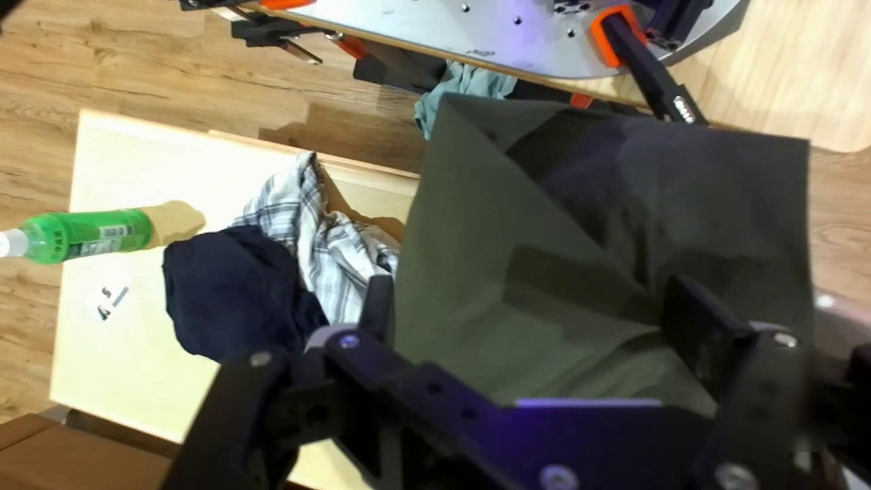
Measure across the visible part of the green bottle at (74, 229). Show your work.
Actual size ≈ 5.7 cm
Opposite edges: (73, 213), (77, 256)
Size in pixels = √((77 − 73)² + (256 − 213)²) = 43 px
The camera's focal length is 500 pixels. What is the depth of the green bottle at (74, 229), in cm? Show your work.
Distance = focal length × actual size / size in pixels = 500 × 5.7 / 43 = 66.3 cm
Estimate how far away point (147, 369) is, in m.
0.80
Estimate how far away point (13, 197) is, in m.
1.37
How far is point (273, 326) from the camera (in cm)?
67.4
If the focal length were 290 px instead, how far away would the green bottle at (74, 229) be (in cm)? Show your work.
Distance = focal length × actual size / size in pixels = 290 × 5.7 / 43 = 38.4 cm
